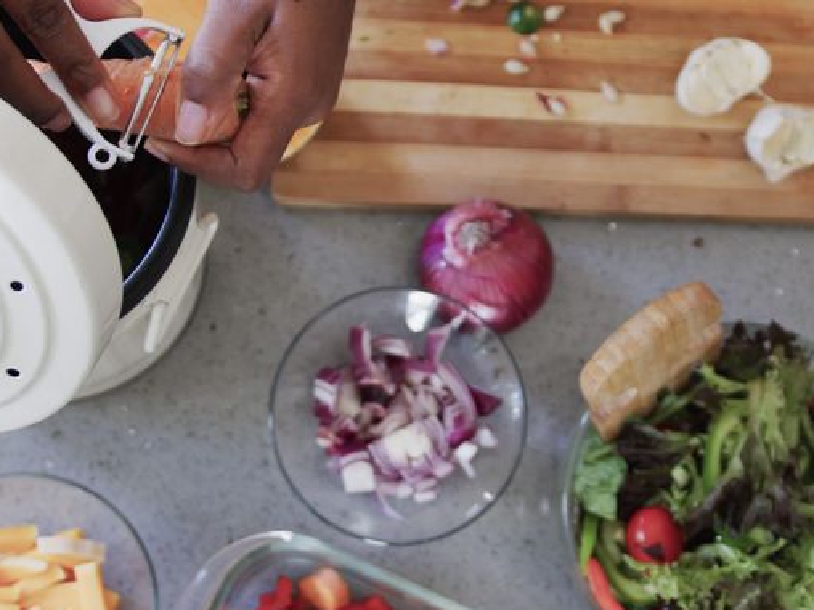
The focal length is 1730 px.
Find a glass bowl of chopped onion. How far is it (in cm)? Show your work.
Pixel: (397, 416)
Endpoints: (288, 347), (506, 487)
Span in pixels = sqrt((506 - 288)**2 + (487 - 347)**2) = 259 px
Actual span ~ 15.0 cm
Depth = focal length * actual span / span in pixels = 1730 * 15.0 / 259 = 100.2 cm
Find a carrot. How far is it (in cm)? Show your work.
Pixel: (164, 103)
Endpoints: (32, 61), (228, 138)
Span in pixels = sqrt((228 - 32)**2 + (138 - 61)**2) = 211 px
Actual span ~ 9.6 cm
Depth = focal length * actual span / span in pixels = 1730 * 9.6 / 211 = 78.7 cm
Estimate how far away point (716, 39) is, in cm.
107.8
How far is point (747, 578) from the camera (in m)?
0.959
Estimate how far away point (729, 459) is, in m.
0.977
